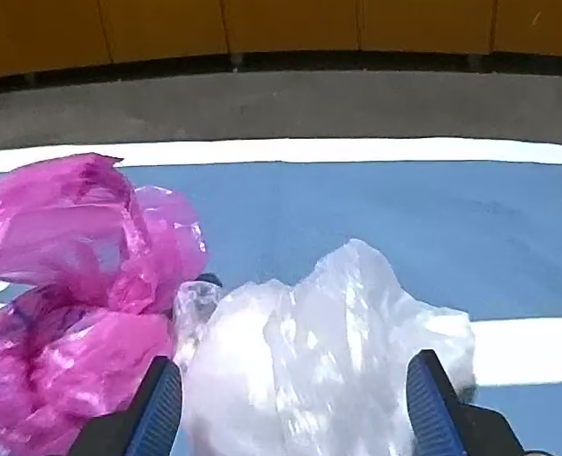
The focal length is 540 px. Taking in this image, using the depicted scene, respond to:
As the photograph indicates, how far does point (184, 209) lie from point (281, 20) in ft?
4.37

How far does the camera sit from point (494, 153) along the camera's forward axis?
26.8 cm

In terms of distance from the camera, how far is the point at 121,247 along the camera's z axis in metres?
0.16

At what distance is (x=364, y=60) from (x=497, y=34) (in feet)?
1.30

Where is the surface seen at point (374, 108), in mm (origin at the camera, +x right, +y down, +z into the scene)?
(236, -303, 1315)

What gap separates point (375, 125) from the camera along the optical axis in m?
1.25

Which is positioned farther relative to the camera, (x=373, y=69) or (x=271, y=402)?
(x=373, y=69)

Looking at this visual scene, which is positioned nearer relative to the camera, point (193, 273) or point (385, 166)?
point (193, 273)

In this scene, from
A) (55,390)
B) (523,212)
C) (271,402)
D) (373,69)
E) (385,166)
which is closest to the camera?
(271,402)

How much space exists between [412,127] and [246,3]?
0.57 metres

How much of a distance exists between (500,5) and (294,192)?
51.58 inches

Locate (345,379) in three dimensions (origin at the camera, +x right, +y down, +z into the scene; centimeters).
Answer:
(1.4, 3.2, 11.0)

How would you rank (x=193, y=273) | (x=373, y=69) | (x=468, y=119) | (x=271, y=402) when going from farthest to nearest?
1. (x=373, y=69)
2. (x=468, y=119)
3. (x=193, y=273)
4. (x=271, y=402)

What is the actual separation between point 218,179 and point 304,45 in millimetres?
1267

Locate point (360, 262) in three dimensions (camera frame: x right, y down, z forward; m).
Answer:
(0.020, 0.009, 0.133)

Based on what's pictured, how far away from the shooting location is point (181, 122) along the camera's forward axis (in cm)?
134.5

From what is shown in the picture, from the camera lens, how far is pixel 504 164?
0.26 meters

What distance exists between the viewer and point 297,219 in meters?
0.24

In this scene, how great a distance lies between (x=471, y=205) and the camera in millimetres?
238

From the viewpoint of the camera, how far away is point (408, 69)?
4.824ft

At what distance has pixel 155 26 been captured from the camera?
4.713ft

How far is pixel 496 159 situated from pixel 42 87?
5.638 ft
